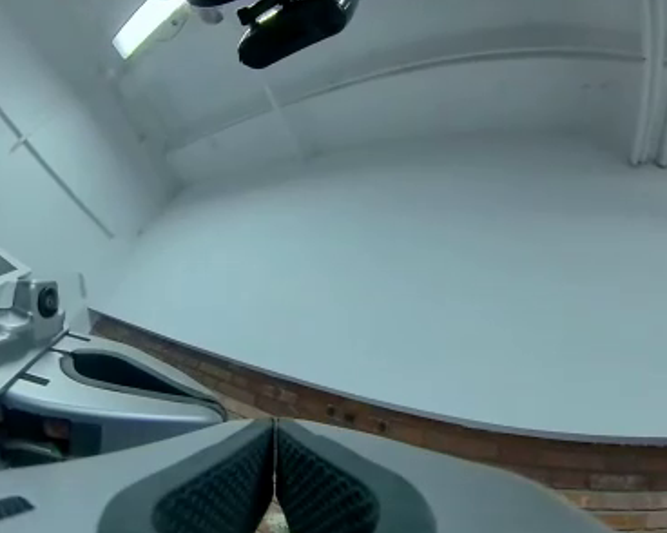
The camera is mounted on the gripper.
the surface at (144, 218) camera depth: 244 cm
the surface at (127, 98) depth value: 207 cm
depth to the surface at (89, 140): 186 cm
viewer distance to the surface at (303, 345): 102 cm
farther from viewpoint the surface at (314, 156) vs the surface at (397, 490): the surface at (314, 156)
